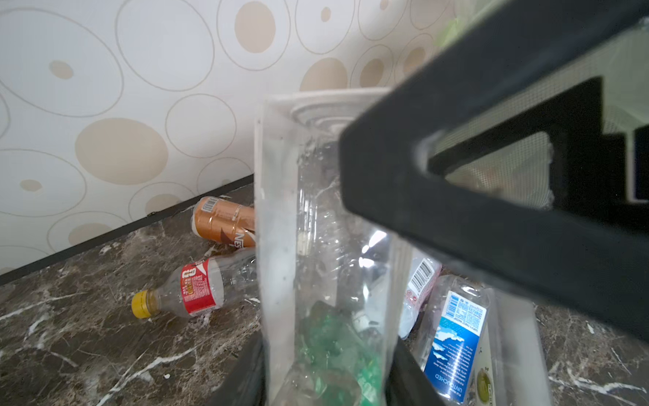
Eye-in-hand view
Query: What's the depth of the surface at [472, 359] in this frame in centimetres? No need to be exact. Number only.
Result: 25
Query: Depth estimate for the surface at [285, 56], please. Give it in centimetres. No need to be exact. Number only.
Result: 39
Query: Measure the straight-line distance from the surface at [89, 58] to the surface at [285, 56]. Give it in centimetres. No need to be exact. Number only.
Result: 24
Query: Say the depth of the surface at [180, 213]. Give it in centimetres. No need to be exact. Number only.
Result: 42
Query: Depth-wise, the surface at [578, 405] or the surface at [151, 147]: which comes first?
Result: surface at [578, 405]
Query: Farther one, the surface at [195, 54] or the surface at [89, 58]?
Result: surface at [195, 54]
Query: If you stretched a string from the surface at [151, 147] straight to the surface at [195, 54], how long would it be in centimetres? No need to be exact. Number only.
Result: 15
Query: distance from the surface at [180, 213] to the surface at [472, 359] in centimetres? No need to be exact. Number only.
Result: 45
